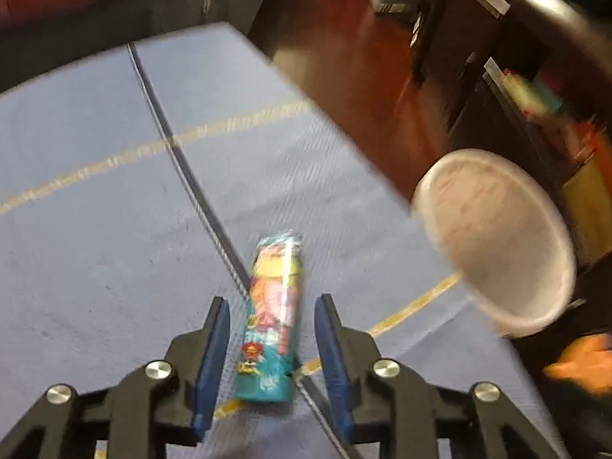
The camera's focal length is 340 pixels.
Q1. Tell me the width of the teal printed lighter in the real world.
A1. Around 0.9 inches.

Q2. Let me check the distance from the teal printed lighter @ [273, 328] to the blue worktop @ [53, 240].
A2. Around 5.1 inches.

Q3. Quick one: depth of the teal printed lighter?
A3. Around 5.3 inches.

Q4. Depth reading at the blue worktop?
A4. Around 6.3 inches.

